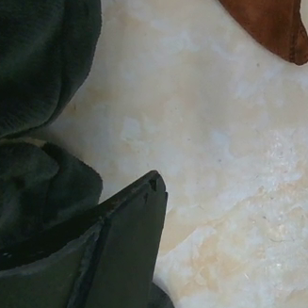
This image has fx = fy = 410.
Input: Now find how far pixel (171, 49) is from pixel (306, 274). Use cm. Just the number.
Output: 21.3
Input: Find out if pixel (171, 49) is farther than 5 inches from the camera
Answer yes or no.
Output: Yes
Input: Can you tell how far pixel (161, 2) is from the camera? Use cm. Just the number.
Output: 29.7
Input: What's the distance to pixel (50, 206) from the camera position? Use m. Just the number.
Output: 0.252
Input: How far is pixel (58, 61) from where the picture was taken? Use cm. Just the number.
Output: 22.5
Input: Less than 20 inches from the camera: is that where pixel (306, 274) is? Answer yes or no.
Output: Yes
